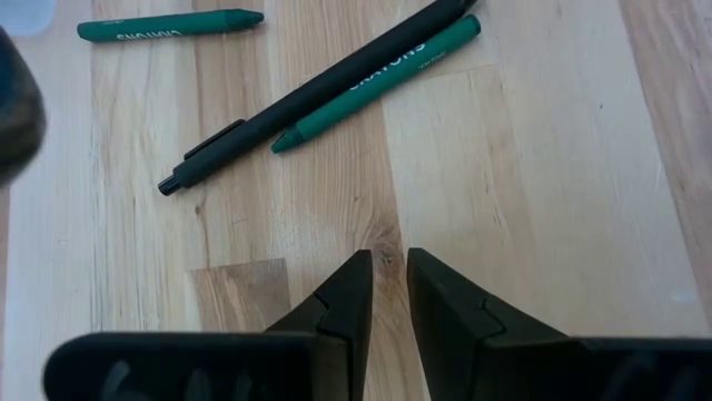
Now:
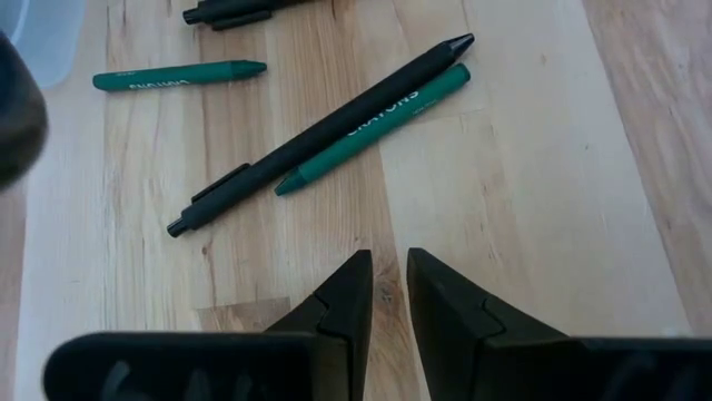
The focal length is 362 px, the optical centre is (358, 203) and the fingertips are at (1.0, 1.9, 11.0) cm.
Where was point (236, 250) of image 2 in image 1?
[230, 210]
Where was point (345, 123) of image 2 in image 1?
[346, 77]
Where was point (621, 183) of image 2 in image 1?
[635, 144]
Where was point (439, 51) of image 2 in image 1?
[449, 2]
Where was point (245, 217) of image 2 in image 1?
[240, 176]
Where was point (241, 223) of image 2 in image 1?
[236, 181]
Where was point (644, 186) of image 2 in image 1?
[660, 148]
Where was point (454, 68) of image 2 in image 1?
[464, 20]
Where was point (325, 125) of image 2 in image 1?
[325, 79]
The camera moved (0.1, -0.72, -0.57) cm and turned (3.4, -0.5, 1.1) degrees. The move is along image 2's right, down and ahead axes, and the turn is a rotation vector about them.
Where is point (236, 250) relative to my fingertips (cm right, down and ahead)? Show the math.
In image 1: (230, 210)
Lens distortion: small
Corrected for the turn = (230, 210) rotated by (-3.4, 0.5, -1.1) degrees = (234, 234)
Disparity in y = 234 - 250 = -16 px
Pixels from centre = 234 - 203 = 31 px
Depth = (focal length × move down - pixels from centre × move ahead) / disparity = (362 × (-0.72) - 31 × (-0.57)) / (-16) = (-260.64 - (-17.67)) / (-16) = -242.97 / (-16) = 15.2 cm
Right of the camera = (x - centre x) × depth / focal length = (236 - 358) × 15.2 / 362 = -5.1 cm
Down from the camera = (y - centre y) × depth / focal length = (250 - 203) × 15.2 / 362 = 2.0 cm
Offset = (right, down, depth) - fingertips = (-5.1, 2.0, 15.2) - (1.0, 1.9, 11.0) = (-6.1, 0.1, 4.2) cm
Would the fingertips close on that exact spot? no
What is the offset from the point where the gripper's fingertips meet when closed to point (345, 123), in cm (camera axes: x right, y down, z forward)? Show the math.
In image 1: (346, 77)
Lens distortion: small
Corrected for the turn = (346, 77) rotated by (-3.4, 0.5, -1.1) degrees = (347, 101)
Disparity in y = 101 - 123 = -22 px
Pixels from centre = 101 - 203 = -102 px
Depth = (focal length × move down - pixels from centre × move ahead) / disparity = (362 × (-0.72) - (-102) × (-0.57)) / (-22) = (-260.64 - 58.14) / (-22) = -318.78 / (-22) = 14.5 cm
Right of the camera = (x - centre x) × depth / focal length = (345 - 358) × 14.5 / 362 = -0.5 cm
Down from the camera = (y - centre y) × depth / focal length = (123 - 203) × 14.5 / 362 = -3.2 cm
Offset = (right, down, depth) - fingertips = (-0.5, -3.2, 14.5) - (1.0, 1.9, 11.0) = (-1.5, -5.1, 3.5) cm
Would the fingertips close on that exact spot? no
